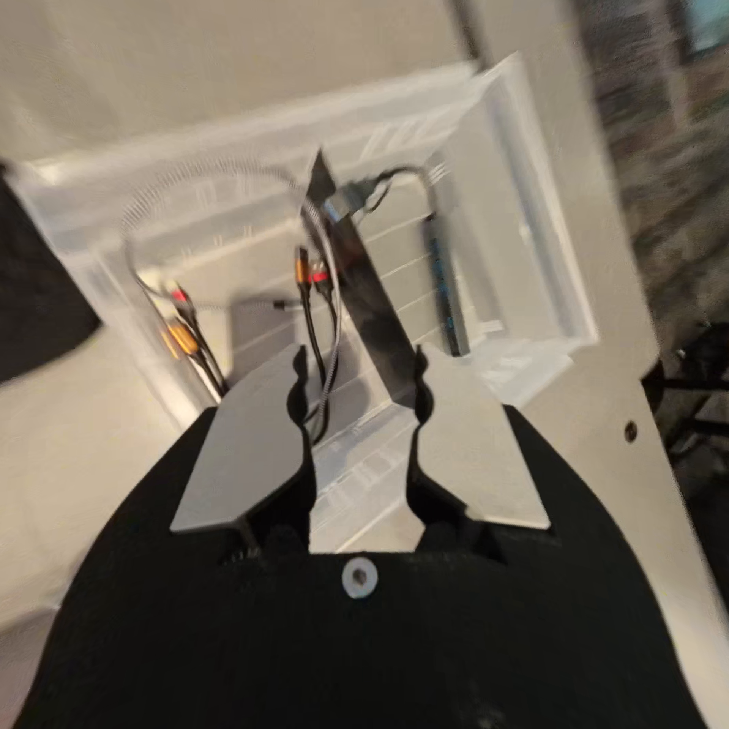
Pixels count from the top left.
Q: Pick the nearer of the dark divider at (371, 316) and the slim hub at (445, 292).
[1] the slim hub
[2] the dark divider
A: [2] the dark divider
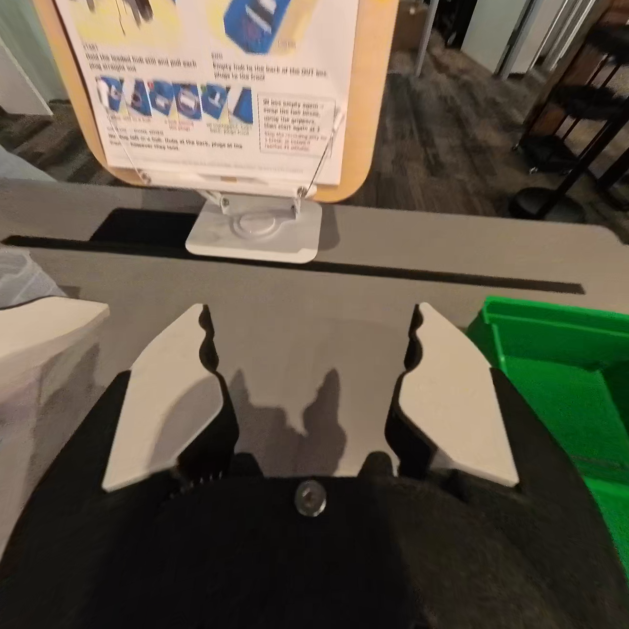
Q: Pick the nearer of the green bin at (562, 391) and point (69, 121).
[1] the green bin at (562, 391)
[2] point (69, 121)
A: [1] the green bin at (562, 391)
